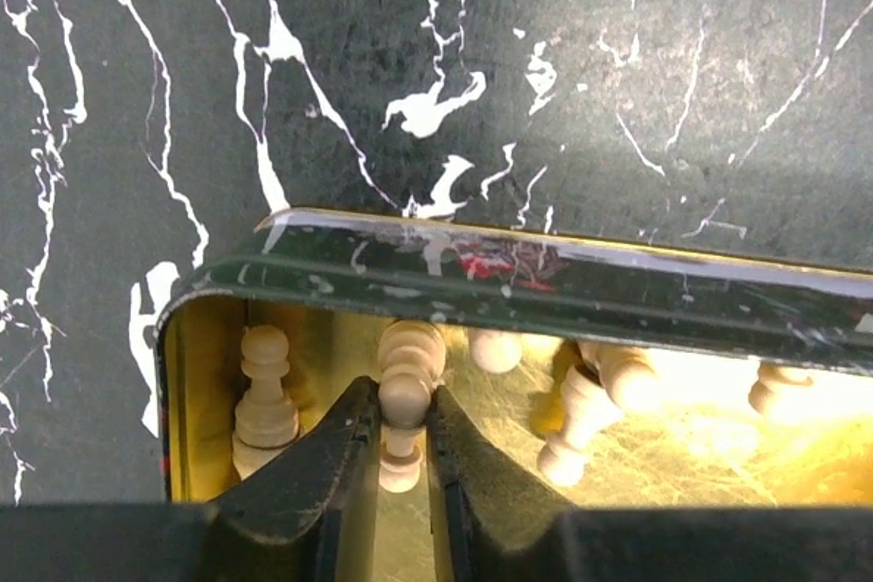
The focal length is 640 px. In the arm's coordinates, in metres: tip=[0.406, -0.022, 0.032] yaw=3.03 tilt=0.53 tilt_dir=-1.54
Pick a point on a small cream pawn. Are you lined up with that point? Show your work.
Small cream pawn: pixel (265, 416)
Spot straight below the gripper: (401, 396)
Offset right in the image ≈ -0.033 m
Offset up in the image ≈ -0.005 m
Image right, in the arm's axes = (cos(yaw), sin(yaw)) = (cos(3.03), sin(3.03)) = (-0.994, 0.111)
Image up, in the arm's axes = (-sin(yaw), cos(yaw)) = (-0.111, -0.994)
Move = offset right · image right + offset up · image up = -0.033 · (-0.994, 0.111) + (-0.005) · (-0.111, -0.994) = (0.033, 0.001) m
Target = tip + move = (0.406, -0.022) + (0.033, 0.001) = (0.439, -0.021) m
Distance to move = √(0.033² + 0.001²) = 0.033 m
Lined up (within 0.02 m)? 0.033 ≥ 0.02, so no
